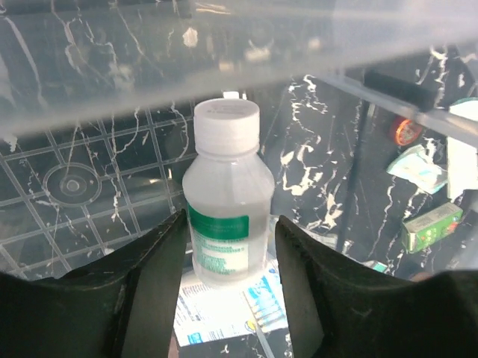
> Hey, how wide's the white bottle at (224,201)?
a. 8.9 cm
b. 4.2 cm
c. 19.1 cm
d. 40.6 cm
b
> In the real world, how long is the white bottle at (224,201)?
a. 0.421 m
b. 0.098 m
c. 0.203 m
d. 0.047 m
b
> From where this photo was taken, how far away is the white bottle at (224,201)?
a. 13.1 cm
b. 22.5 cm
a
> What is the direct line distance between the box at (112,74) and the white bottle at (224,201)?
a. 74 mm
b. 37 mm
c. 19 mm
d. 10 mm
a
